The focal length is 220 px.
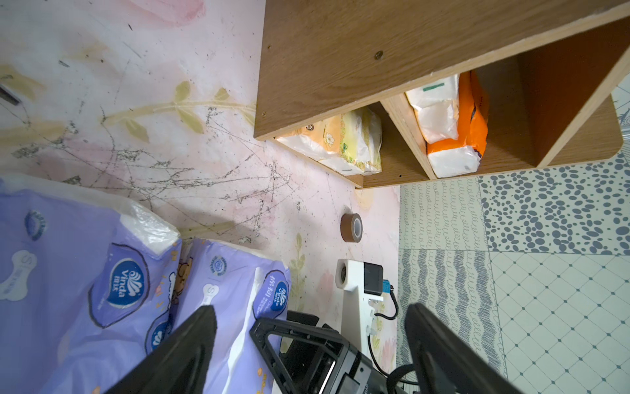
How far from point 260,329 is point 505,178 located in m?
0.944

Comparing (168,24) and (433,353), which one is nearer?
(433,353)

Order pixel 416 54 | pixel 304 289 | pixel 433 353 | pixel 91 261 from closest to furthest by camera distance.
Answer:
pixel 433 353 < pixel 91 261 < pixel 416 54 < pixel 304 289

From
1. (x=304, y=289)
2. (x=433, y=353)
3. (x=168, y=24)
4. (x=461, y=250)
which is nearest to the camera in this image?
(x=433, y=353)

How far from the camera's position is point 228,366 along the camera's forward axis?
0.176 metres

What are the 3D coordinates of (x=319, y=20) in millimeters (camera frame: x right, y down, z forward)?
(10, -184, 253)

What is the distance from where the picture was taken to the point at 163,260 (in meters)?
0.157

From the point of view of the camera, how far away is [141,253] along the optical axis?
0.483ft

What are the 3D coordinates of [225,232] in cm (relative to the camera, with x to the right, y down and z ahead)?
(-9.4, 4.2, 24.5)

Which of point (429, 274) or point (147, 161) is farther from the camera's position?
point (429, 274)

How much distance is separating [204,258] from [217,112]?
0.155 metres

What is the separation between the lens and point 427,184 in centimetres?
92.2

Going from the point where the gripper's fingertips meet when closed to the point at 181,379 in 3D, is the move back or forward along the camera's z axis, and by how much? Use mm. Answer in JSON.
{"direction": "back", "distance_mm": 18}

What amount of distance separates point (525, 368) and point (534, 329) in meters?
0.093

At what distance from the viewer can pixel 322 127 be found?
306 mm

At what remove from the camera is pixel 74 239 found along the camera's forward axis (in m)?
0.118

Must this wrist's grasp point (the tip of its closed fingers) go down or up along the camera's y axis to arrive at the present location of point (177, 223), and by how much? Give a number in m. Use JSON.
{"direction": "up", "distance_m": 0.023}

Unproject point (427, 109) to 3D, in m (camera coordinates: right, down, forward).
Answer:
(0.146, -0.097, 0.276)

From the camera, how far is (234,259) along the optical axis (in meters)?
0.187

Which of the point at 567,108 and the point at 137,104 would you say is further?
the point at 567,108

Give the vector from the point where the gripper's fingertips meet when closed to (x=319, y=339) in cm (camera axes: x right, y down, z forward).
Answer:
(0.7, 7.2, 9.9)

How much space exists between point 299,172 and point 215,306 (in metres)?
0.228

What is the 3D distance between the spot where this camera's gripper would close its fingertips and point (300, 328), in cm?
11.7

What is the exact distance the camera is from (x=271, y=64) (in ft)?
0.973

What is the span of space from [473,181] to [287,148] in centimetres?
81.6

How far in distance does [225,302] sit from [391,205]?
27.14 inches

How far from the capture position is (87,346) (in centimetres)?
12.4
